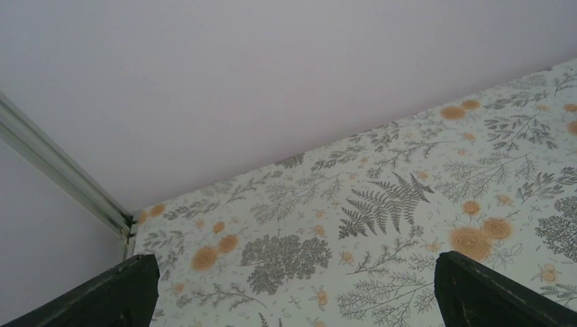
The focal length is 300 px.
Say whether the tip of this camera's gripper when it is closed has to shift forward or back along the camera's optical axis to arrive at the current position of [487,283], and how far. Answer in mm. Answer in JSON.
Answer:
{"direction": "back", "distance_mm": 26}

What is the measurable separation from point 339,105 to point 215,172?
0.847 feet

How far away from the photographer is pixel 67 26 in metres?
0.35

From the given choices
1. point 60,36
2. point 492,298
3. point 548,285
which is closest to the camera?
point 492,298

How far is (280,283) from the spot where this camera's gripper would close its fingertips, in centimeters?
31.7

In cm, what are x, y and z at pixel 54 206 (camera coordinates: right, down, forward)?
(-34.7, 6.4, 43.1)

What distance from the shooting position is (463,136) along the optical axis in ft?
1.61

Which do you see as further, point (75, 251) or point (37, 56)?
point (75, 251)

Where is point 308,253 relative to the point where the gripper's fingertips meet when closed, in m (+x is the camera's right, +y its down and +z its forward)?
(0.024, 0.091, 0.312)

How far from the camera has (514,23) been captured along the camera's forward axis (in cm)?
49.0

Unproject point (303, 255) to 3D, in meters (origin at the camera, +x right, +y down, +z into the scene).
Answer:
(0.019, 0.128, 0.408)

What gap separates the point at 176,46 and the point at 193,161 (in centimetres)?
20.3

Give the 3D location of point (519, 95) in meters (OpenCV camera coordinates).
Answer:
(0.414, -0.121, 0.525)

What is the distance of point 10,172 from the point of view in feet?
1.25

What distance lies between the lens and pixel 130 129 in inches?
18.14

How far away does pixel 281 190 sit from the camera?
0.50 m

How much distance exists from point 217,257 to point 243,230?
55mm

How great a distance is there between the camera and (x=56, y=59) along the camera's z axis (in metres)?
0.37

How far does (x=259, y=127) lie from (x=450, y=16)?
35.0cm

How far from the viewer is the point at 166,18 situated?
367 millimetres

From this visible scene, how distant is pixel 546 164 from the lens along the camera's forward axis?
16.42 inches

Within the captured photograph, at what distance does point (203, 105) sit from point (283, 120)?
13.7 cm

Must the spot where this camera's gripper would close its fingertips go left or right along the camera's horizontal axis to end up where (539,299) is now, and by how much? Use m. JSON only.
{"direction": "right", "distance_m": 0.050}

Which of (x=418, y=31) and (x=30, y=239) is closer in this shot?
(x=30, y=239)

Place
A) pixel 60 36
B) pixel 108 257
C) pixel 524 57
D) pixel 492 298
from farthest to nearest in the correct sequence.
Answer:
pixel 524 57 → pixel 108 257 → pixel 60 36 → pixel 492 298

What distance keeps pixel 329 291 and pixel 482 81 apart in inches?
19.22

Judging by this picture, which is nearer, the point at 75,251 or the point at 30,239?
the point at 30,239
